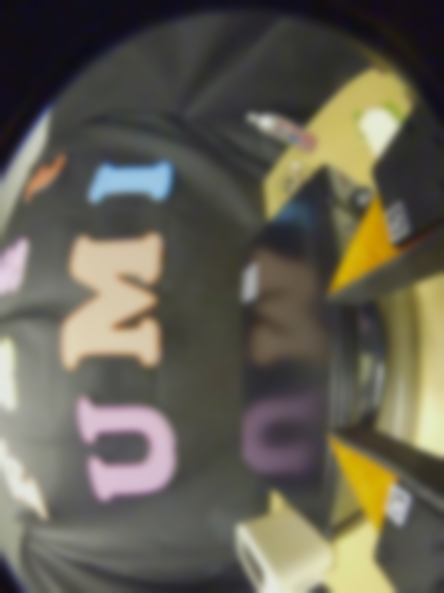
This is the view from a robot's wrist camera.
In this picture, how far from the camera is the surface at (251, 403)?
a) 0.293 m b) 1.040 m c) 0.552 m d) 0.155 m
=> a
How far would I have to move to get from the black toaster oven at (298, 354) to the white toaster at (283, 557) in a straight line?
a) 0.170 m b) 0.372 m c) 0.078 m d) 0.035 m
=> b
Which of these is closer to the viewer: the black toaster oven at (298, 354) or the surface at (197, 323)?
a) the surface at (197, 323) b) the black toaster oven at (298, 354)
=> b
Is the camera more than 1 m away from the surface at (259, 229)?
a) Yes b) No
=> b
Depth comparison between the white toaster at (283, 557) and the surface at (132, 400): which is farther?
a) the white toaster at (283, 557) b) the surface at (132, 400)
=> b
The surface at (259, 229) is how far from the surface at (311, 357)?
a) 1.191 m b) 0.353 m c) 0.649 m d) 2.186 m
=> c
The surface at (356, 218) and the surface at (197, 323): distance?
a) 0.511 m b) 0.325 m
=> a
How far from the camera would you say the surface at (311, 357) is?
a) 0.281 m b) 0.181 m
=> b
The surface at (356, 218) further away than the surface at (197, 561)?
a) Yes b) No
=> b
